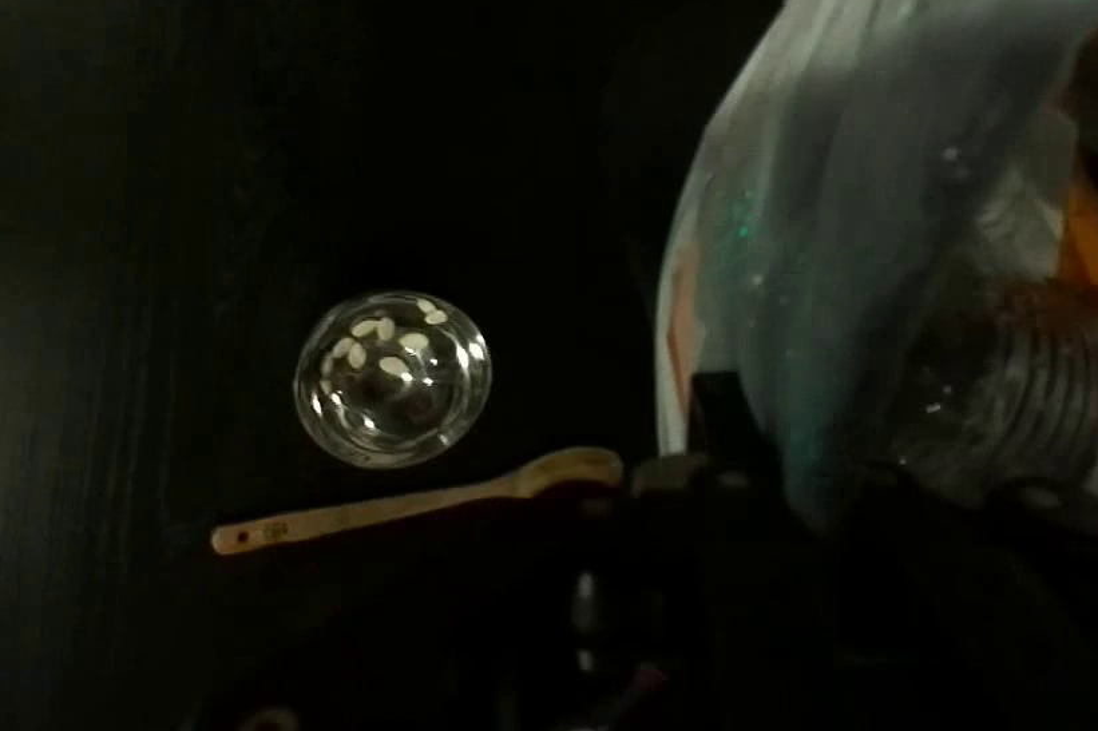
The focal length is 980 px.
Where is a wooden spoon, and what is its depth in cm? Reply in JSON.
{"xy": [284, 527], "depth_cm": 69.9}
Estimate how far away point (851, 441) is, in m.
0.130
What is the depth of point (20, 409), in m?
0.612
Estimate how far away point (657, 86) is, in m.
0.691
